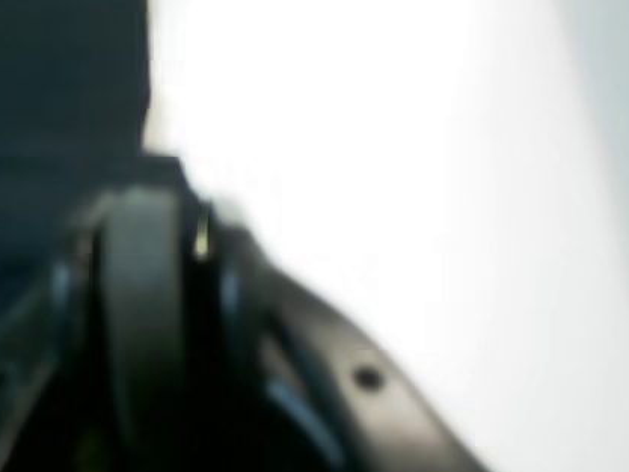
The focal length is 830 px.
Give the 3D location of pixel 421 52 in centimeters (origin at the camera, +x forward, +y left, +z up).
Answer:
(30.3, -3.5, 6.3)

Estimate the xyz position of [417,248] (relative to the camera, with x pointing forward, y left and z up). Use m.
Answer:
(0.247, -0.028, -0.004)

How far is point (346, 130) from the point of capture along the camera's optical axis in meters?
0.273

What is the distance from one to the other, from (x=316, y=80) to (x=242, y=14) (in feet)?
0.126

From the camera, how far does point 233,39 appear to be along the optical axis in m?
0.287

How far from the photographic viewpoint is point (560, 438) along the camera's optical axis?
217 millimetres

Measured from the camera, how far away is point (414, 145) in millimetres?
274

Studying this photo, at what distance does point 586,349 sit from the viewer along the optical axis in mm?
237

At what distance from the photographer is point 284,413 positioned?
0.085 m

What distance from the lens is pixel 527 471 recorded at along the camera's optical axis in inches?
8.21

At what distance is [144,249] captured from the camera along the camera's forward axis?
0.100m

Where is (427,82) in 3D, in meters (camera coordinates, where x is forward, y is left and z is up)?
(0.295, -0.036, 0.051)

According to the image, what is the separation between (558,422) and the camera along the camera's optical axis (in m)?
0.220

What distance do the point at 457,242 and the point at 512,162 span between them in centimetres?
4.1

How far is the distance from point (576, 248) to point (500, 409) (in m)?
0.065
